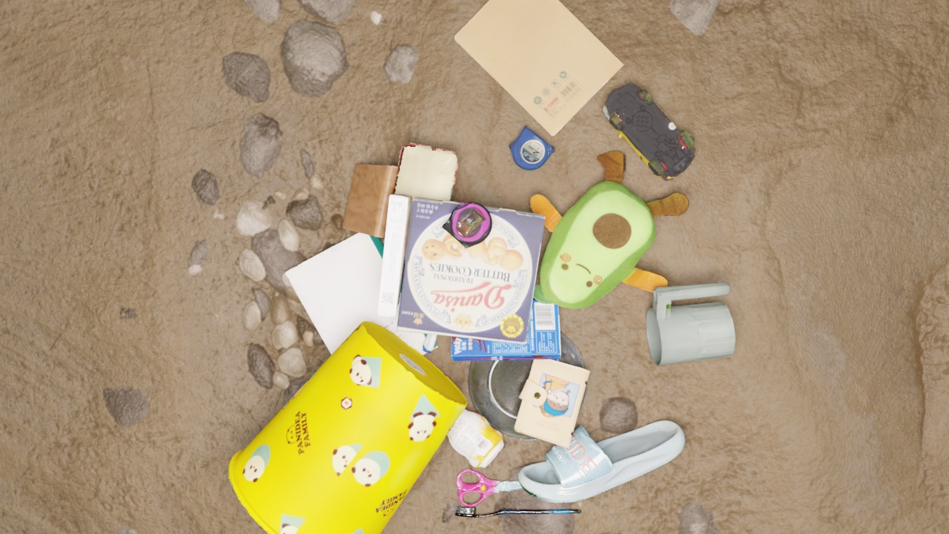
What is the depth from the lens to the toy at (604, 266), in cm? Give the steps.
Edge pixels: (530, 207), (688, 207)
Physical span across the line of sight ≈ 22.4 cm
Span in pixels = 688 - 530 = 158 px
Focal length ≈ 680 px
Depth = focal length · physical span / span in pixels = 680 · 22.4 / 158 = 96.4 cm
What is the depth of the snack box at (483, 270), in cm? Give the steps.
Edge pixels: (474, 202), (457, 336)
Physical span across the line of sight ≈ 18.4 cm
Span in pixels = √((474 - 457)² + (336 - 202)²) = 135 px
Depth = focal length · physical span / span in pixels = 680 · 18.4 / 135 = 92.7 cm
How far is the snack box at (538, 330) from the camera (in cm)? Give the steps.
Edge pixels: (452, 338), (560, 336)
Physical span across the line of sight ≈ 15.7 cm
Span in pixels = √((560 - 452)² + (338 - 336)²) = 108 px
Depth = focal length · physical span / span in pixels = 680 · 15.7 / 108 = 98.9 cm
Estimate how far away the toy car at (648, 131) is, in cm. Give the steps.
Edge pixels: (611, 92), (686, 168)
Physical span across the line of sight ≈ 15.4 cm
Span in pixels = √((686 - 611)² + (168 - 92)²) = 107 px
Depth = focal length · physical span / span in pixels = 680 · 15.4 / 107 = 97.9 cm
